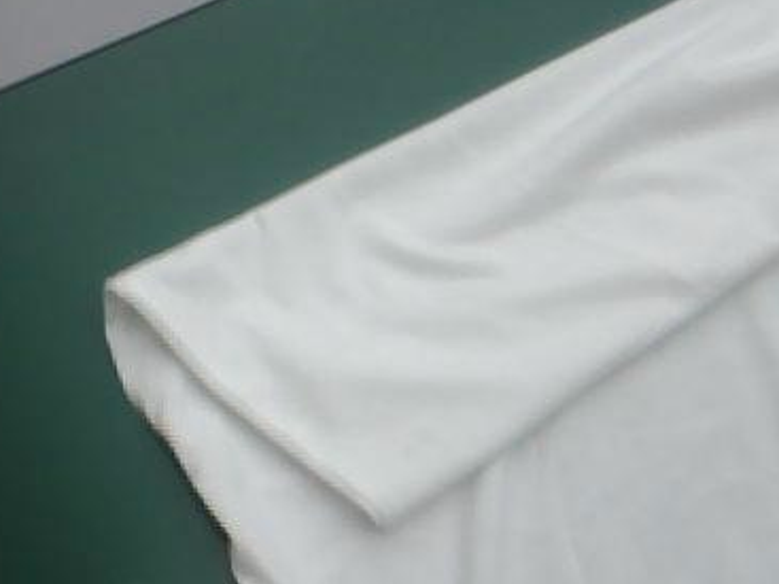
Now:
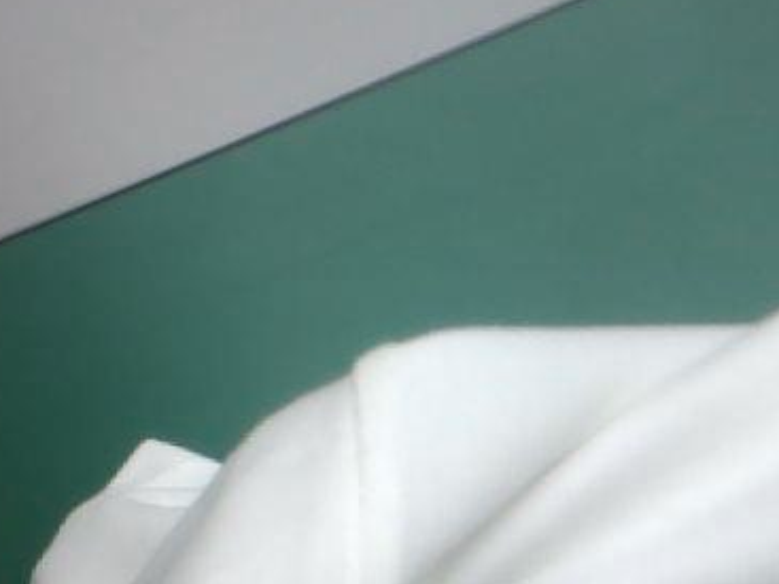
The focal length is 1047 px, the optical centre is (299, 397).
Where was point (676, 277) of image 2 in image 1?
[298, 166]
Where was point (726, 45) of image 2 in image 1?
[341, 16]
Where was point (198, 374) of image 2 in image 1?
[14, 225]
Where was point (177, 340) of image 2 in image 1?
[0, 203]
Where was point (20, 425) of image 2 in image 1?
out of view
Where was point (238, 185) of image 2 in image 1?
[35, 100]
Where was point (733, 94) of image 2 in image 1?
[341, 50]
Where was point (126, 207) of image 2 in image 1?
out of view
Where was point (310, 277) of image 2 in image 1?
[84, 163]
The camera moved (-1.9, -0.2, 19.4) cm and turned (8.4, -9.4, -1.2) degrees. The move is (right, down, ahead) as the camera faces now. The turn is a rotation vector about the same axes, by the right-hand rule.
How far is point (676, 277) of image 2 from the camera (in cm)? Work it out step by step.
Match in image 1: (298, 166)
Lens distortion: small
With the camera's turn undone = (298, 166) rotated by (-8.4, 9.4, 1.2) degrees = (473, 323)
Parallax in x = 473 - 676 = -203 px
Pixels from centre = 473 - 299 = 174 px
Depth = (focal length * move right - pixels from centre * move ahead) / parallax = (1047 * (-1.9) - 174 * 19.4) / (-203) = (-1989.3 - 3375.6) / (-203) = -5364.9 / (-203) = 26.4 cm
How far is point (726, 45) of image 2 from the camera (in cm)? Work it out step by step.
Match in image 1: (341, 16)
Lens distortion: small
With the camera's turn undone = (341, 16) rotated by (-8.4, 9.4, 1.2) degrees = (517, 179)
Parallax in x = 517 - 726 = -209 px
Pixels from centre = 517 - 299 = 218 px
Depth = (focal length * move right - pixels from centre * move ahead) / parallax = (1047 * (-1.9) - 218 * 19.4) / (-209) = (-1989.3 - 4229.2) / (-209) = -6218.5 / (-209) = 29.8 cm
